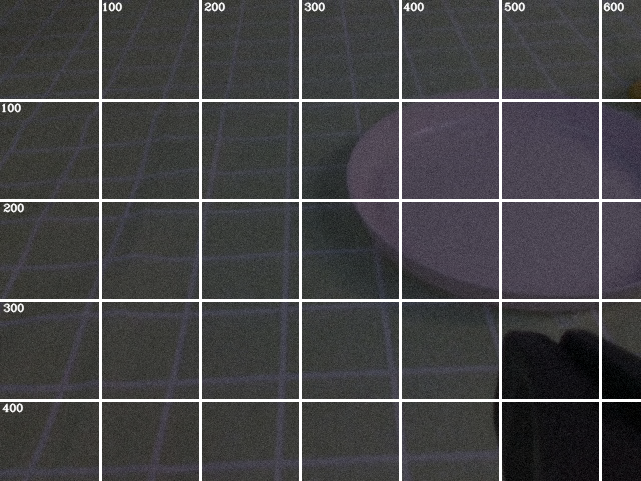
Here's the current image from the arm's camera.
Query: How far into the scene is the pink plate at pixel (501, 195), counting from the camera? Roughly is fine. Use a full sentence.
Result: Judging by eye, the pink plate at pixel (501, 195) is 349 millimetres from the camera.
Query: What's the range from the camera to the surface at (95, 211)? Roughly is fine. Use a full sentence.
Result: The distance between the lens and the surface at (95, 211) is 363 millimetres.
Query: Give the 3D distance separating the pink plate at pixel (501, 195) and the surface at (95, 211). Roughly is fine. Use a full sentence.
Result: The straight-line distance between the pink plate at pixel (501, 195) and the surface at (95, 211) is 238 millimetres.
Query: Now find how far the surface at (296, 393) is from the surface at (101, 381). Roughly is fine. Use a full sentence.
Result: In the real scene, the surface at (101, 381) and the surface at (296, 393) are separated by 87 millimetres, point to point.
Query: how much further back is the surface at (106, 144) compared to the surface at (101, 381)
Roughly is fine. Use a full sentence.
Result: From the camera, the surface at (106, 144) is more distant than the surface at (101, 381) by 149 millimetres.
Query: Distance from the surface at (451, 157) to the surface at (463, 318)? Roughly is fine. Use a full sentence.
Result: In the real scene, the surface at (463, 318) and the surface at (451, 157) are separated by 132 millimetres, point to point.
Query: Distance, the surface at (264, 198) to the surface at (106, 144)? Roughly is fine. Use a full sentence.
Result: A string stretched from the surface at (264, 198) to the surface at (106, 144) would measure 133 millimetres.
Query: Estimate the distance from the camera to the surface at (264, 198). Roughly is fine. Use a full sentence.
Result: In this image, the depth of the surface at (264, 198) is roughly 363 millimetres.
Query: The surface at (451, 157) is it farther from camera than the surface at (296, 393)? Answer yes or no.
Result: Yes.
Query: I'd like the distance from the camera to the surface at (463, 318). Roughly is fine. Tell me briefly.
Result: The surface at (463, 318) is at a depth of 285 millimetres.
